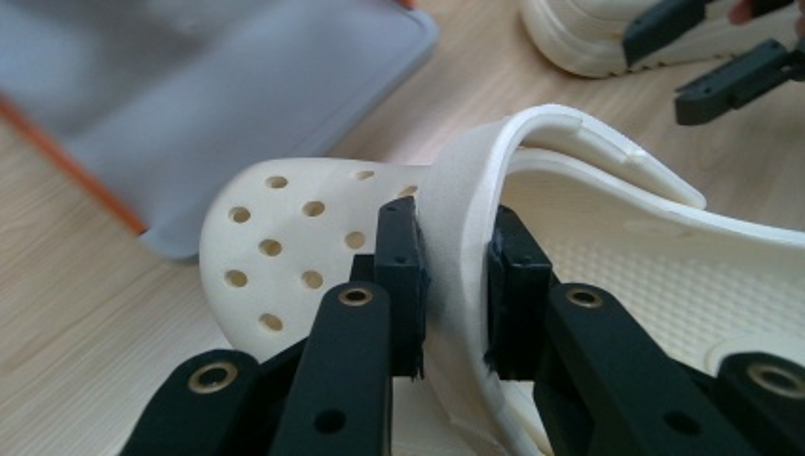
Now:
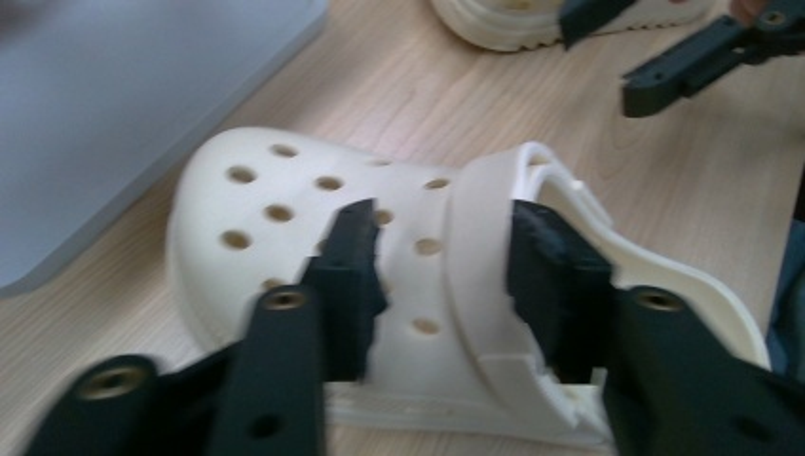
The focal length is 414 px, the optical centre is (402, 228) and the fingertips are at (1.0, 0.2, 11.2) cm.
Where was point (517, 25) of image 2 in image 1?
[607, 54]
